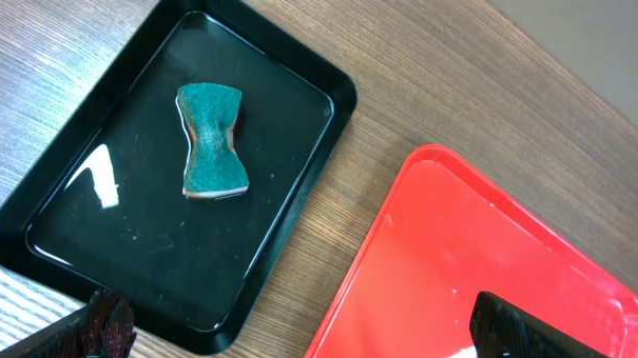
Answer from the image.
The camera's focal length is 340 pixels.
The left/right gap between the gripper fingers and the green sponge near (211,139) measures 3 in left.
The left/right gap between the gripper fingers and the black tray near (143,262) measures 5 in left.
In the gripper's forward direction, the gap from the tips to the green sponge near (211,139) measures 8 in.
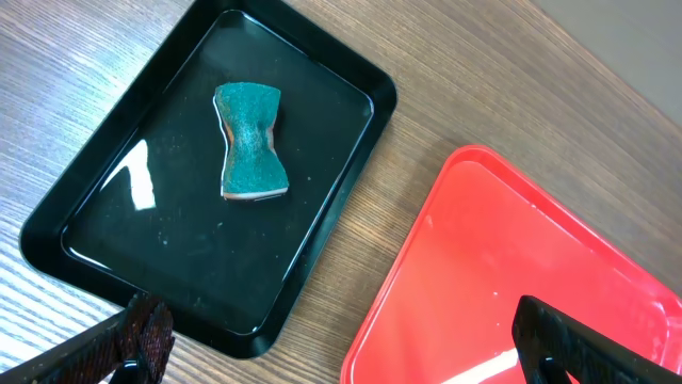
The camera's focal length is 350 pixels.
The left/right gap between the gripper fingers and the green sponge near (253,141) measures 3 in left.
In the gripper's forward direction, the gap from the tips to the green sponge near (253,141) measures 8 in.
